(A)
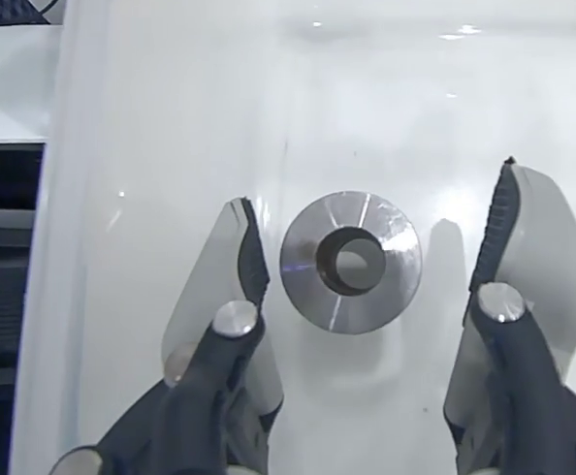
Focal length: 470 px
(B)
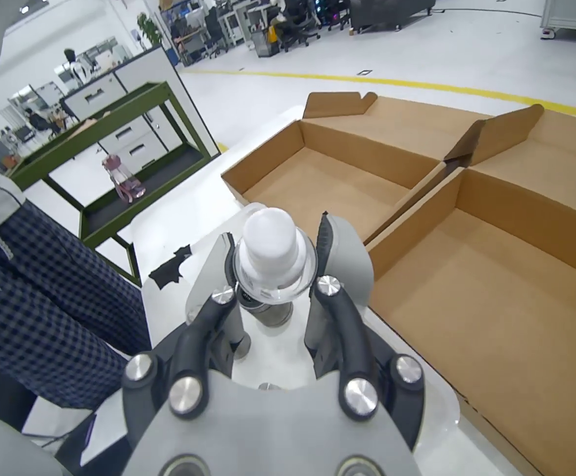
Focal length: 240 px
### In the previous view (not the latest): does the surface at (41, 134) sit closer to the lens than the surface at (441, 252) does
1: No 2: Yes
1

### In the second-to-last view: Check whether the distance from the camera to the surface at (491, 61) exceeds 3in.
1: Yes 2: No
1

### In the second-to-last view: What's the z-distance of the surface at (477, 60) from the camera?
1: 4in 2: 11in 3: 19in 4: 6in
4

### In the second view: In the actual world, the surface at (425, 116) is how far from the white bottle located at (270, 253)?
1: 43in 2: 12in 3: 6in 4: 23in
4

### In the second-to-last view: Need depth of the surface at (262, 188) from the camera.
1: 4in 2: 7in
2

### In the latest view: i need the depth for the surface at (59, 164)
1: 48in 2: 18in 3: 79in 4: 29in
4

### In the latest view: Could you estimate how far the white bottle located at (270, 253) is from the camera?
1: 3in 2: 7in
1

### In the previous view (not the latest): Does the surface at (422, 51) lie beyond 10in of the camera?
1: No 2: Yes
1

